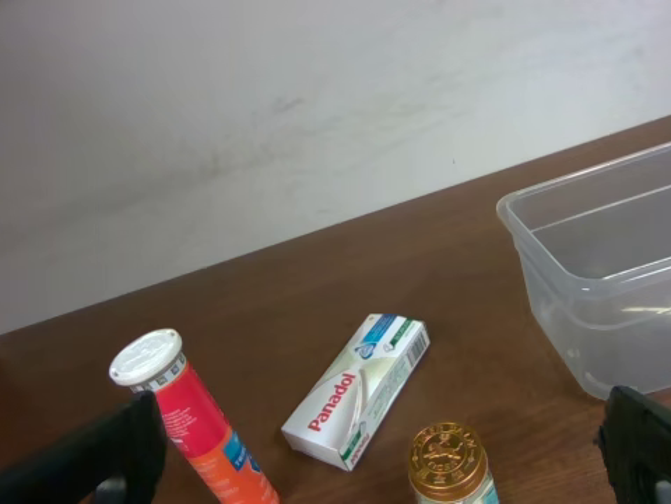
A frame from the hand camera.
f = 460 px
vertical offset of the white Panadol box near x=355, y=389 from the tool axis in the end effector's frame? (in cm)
down 14.5 centimetres
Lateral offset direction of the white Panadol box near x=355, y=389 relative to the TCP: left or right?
left
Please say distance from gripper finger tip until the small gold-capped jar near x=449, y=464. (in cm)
13.5 centimetres
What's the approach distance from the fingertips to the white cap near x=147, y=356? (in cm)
9.0 centimetres
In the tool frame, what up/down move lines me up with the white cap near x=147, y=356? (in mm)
down 59 millimetres
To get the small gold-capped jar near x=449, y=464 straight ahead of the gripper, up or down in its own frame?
down
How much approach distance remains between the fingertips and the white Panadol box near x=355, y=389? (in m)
0.163 metres
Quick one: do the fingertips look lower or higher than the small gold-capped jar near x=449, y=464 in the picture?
higher
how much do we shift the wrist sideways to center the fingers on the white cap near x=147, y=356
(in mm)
left 107 millimetres
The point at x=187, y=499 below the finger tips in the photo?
yes
